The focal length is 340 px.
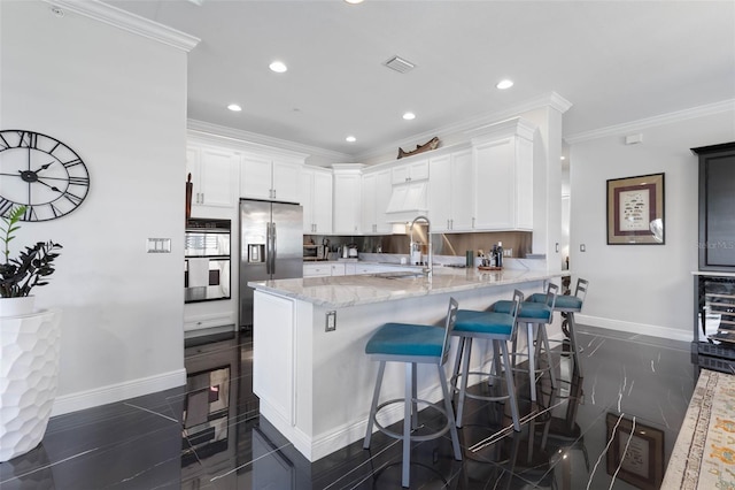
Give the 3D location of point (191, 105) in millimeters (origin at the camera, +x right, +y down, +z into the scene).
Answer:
(-2190, -1734, 4270)

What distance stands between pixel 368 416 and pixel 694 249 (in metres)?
4.68

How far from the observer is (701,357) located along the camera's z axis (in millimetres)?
3740

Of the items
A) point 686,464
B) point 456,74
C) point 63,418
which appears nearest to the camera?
point 686,464

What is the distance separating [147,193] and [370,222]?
373 centimetres

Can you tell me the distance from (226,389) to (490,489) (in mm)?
2115

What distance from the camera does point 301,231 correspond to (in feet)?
17.6

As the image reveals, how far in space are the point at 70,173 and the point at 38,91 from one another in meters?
0.56

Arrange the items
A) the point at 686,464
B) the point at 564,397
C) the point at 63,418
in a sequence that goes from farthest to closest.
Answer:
1. the point at 564,397
2. the point at 63,418
3. the point at 686,464

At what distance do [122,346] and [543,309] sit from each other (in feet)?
10.7

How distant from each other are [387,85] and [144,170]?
2522mm

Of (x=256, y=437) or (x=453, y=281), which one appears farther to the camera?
(x=453, y=281)

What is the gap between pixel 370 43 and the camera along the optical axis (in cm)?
297

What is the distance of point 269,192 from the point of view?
512cm

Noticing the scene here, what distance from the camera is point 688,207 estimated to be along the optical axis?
4.33 meters

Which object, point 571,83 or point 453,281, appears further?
point 571,83

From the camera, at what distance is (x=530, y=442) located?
2.13 m

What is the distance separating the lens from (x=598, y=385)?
2953 millimetres

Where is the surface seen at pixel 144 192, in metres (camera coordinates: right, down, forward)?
(-1.78, -0.42, 2.74)

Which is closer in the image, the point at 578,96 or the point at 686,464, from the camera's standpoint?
the point at 686,464

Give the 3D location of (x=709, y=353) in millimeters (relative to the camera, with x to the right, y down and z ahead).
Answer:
(3818, 1213, 3840)

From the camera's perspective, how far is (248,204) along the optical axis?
15.9ft

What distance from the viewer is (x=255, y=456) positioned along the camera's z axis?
196 centimetres
